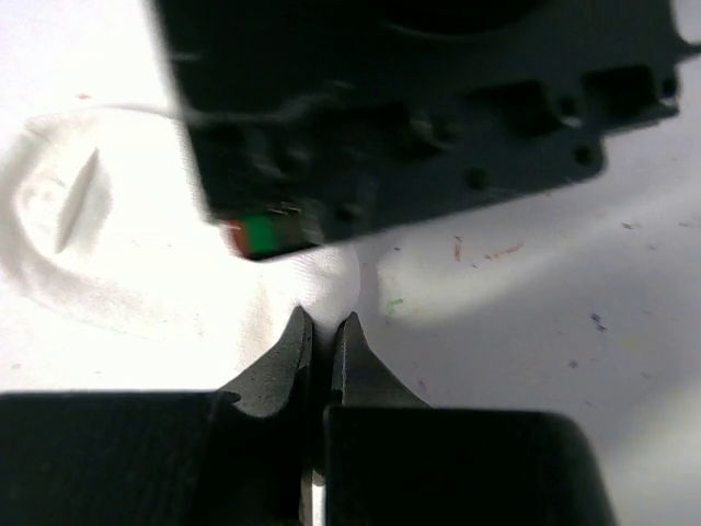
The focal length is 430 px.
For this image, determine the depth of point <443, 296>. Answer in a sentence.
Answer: Relative to the camera, point <443, 296> sits at a depth of 0.153 m.
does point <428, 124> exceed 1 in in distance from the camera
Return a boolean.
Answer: True
